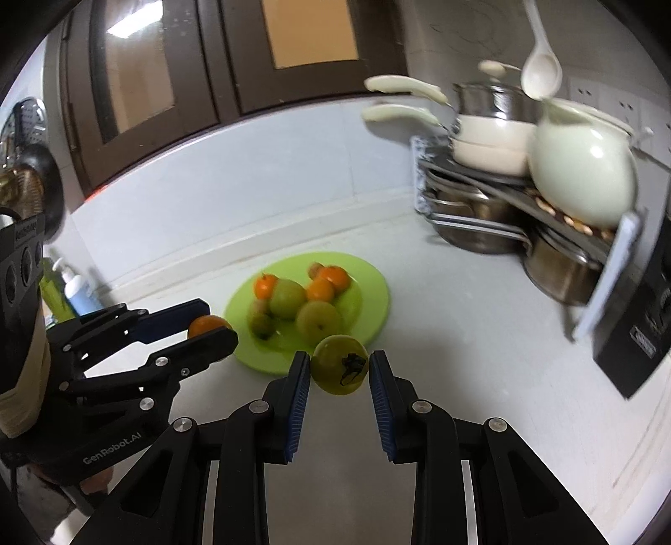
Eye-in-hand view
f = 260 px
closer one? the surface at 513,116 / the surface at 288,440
surface at 288,440
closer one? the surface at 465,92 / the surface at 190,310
surface at 190,310
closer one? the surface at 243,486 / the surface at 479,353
surface at 243,486
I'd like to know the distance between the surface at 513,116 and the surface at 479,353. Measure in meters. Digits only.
0.329
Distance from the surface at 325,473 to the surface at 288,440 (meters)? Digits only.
0.158
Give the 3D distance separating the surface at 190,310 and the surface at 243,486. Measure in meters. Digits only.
0.135
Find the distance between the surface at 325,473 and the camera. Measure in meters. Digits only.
0.181
